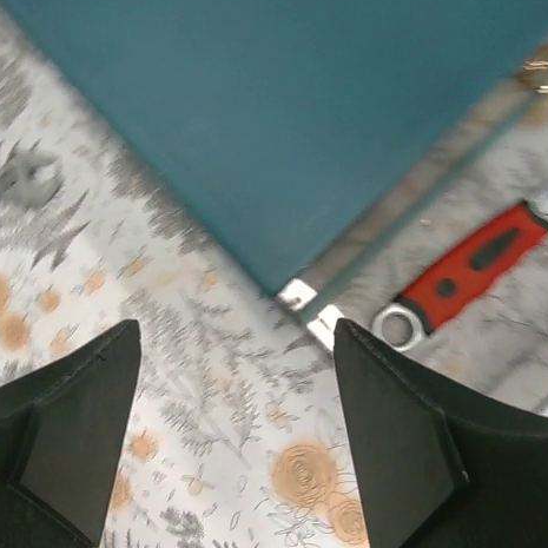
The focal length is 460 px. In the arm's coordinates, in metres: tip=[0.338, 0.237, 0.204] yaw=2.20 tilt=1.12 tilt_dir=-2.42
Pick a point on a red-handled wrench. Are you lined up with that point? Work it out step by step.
Red-handled wrench: at (464, 266)
Where the gripper would land if lowered straight down: (289, 359)
Error right in the picture: about 0.116 m
Error up in the picture: about 0.056 m
Picture right, in the arm's axes = (cos(yaw), sin(yaw)) = (cos(2.20), sin(2.20)) = (-0.589, 0.808)
Picture up, in the arm's axes = (-sin(yaw), cos(yaw)) = (-0.808, -0.589)
Move = error right * picture right + error up * picture up = 0.116 * (-0.589, 0.808) + 0.056 * (-0.808, -0.589) = (-0.114, 0.061) m
New position = tip + move = (0.338, 0.237) + (-0.114, 0.061) = (0.224, 0.298) m
Distance to move = sqrt((-0.114)^2 + 0.061^2) = 0.129 m
Lined up (within 0.02 m)? 0.129 >= 0.02, so no
